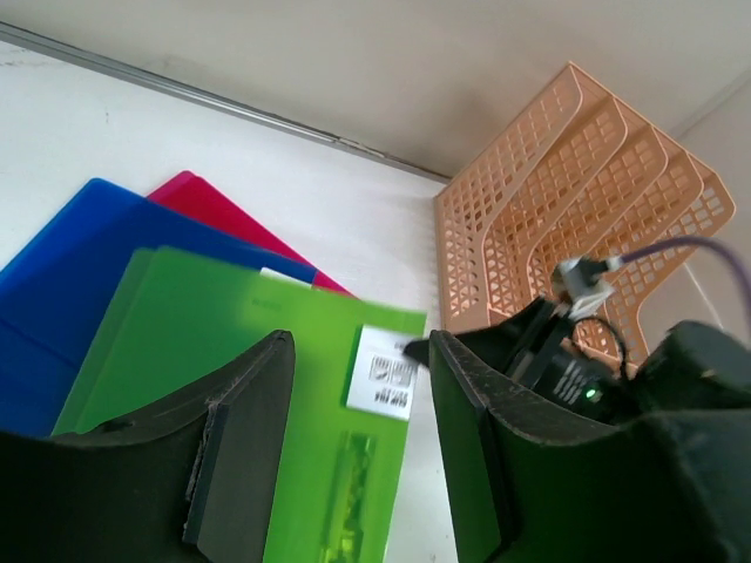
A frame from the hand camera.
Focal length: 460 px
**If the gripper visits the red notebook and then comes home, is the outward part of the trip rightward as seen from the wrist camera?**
no

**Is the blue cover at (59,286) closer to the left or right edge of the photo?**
left

